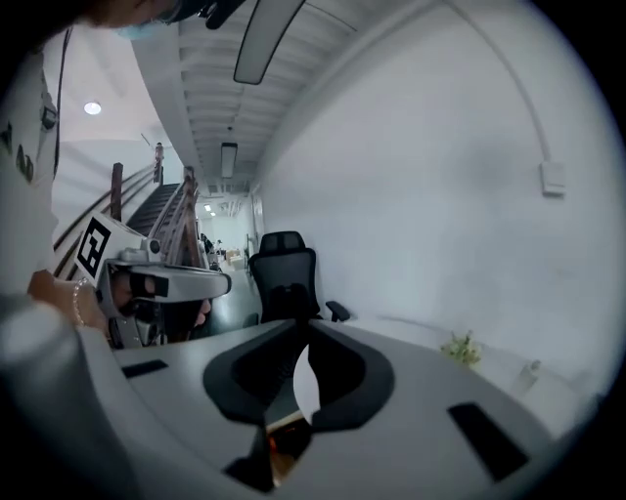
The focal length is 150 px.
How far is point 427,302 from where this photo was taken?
0.53 m

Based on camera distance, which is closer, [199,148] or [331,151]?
[331,151]

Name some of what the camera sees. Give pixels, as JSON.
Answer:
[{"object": "staircase", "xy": [162, 211]}]

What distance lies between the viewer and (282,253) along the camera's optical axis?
1.16m

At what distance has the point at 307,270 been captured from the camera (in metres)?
1.18

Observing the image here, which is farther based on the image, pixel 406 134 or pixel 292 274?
pixel 292 274

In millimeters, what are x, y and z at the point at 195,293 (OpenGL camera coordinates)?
(-117, -46, -123)

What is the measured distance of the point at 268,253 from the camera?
3.713ft

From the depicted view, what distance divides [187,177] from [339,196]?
8.167 ft

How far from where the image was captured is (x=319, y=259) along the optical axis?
1.25 m

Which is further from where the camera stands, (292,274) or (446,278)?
(292,274)

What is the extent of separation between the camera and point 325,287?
1.21 meters

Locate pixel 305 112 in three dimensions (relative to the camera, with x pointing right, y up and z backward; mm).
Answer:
(-60, 1319, -1151)

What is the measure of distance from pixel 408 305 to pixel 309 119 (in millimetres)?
1614

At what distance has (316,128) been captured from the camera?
1051mm

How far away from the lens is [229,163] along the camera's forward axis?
1.99 m

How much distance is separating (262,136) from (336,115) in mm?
1610

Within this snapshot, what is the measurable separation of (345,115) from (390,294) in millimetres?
1128
